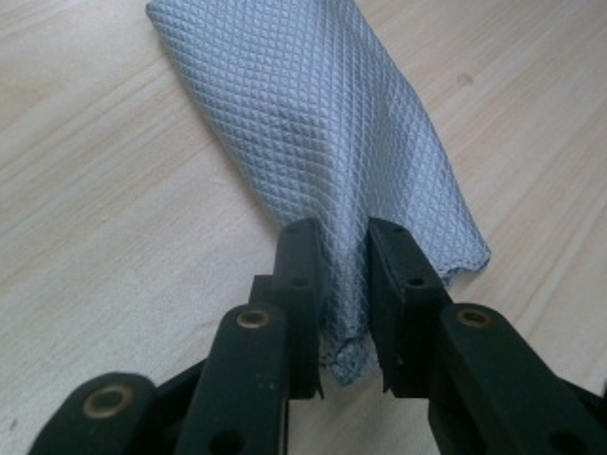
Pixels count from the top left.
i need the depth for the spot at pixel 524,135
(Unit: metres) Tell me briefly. Estimated at 0.151 meters.
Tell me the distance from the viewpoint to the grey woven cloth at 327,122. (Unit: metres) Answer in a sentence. It's 0.100 meters away.
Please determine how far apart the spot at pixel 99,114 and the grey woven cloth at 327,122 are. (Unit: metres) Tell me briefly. Somewhere around 0.080 meters.
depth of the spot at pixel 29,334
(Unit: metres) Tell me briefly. Approximately 0.107 meters.
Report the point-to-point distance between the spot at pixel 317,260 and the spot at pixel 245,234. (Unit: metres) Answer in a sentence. That's roughly 0.045 meters.
